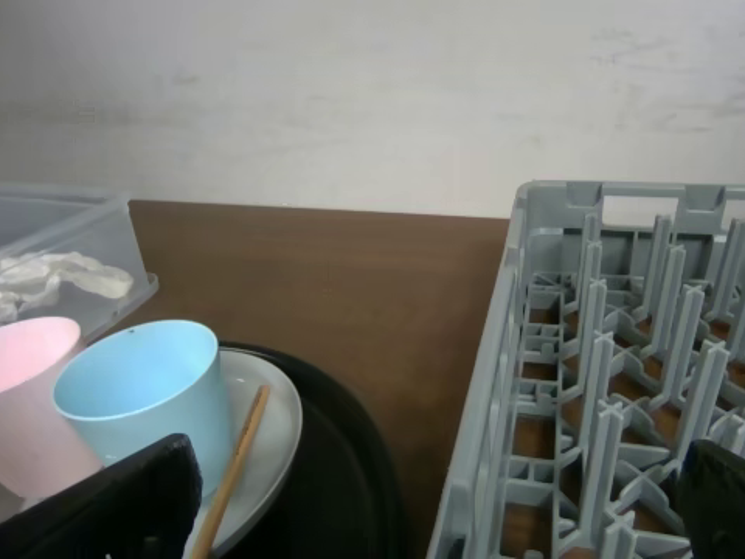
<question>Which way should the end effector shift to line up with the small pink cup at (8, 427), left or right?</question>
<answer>Left</answer>
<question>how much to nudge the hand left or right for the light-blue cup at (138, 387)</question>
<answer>Left: 16.7 cm</answer>
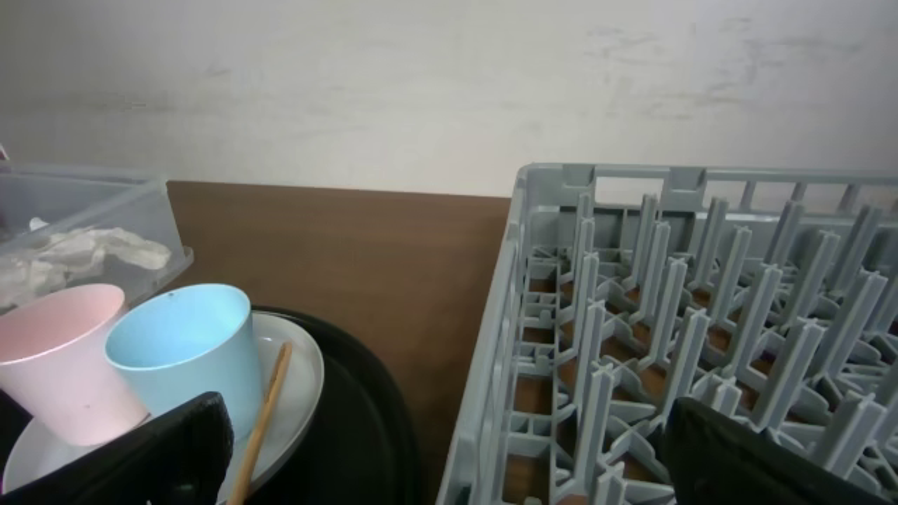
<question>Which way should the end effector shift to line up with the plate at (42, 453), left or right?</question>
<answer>Left</answer>
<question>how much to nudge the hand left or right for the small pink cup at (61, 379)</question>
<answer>Left: 21.1 cm</answer>
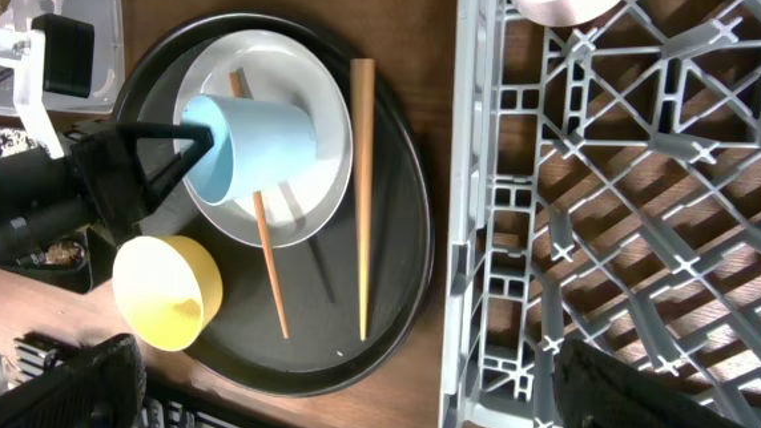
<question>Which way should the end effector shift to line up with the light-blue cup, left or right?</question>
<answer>Left</answer>
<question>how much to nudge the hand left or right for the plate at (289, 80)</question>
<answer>Left: 5.1 cm</answer>
